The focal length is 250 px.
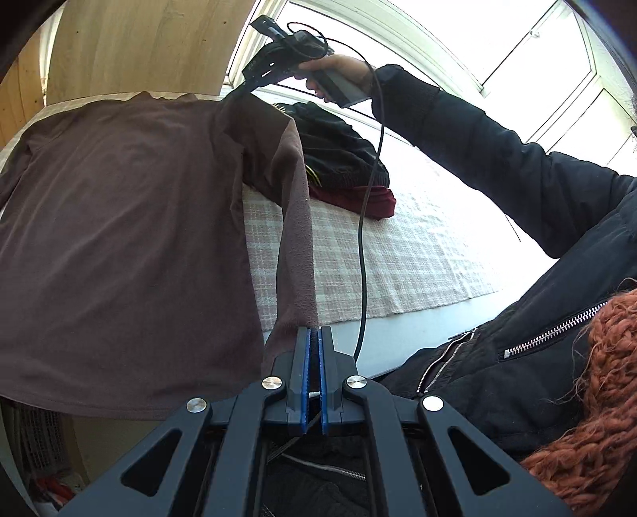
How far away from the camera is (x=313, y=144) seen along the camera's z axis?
1.382 ft

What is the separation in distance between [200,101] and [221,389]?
0.534 m

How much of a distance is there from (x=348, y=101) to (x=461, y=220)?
65.6 cm

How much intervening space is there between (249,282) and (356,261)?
175mm

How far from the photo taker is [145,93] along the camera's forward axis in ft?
1.142

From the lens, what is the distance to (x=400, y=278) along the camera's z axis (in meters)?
0.403

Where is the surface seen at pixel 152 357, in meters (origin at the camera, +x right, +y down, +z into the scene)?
(-0.151, 0.082, 0.180)

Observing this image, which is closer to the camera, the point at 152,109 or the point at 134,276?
the point at 134,276

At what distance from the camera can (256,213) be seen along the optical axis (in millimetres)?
330

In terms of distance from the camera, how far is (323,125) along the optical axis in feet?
1.377

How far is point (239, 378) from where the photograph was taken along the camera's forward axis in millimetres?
212

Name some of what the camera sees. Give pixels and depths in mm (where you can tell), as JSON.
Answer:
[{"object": "dark red garment", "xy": [358, 201], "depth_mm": 421}, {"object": "black cable", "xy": [360, 239]}]

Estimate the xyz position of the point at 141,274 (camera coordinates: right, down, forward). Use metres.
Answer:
(-0.181, 0.005, 0.209)

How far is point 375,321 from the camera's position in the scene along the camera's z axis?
33.1 cm

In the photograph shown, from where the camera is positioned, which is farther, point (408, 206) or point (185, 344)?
point (408, 206)

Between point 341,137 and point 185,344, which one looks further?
point 341,137

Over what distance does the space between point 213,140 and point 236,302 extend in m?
0.288

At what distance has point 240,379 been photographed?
21.1cm
